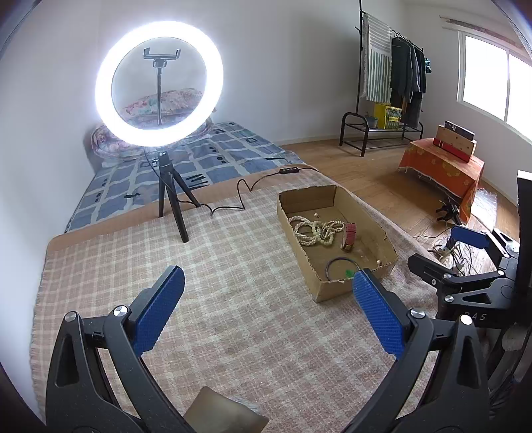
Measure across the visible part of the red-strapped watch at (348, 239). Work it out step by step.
Actual size ≈ 5.7 cm
Edges: (347, 251), (351, 222)
Apparent size = √((351 − 347)² + (251 − 222)²) = 29 px
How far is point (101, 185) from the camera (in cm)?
73.8
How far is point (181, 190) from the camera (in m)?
0.651
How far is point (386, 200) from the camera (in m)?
1.156
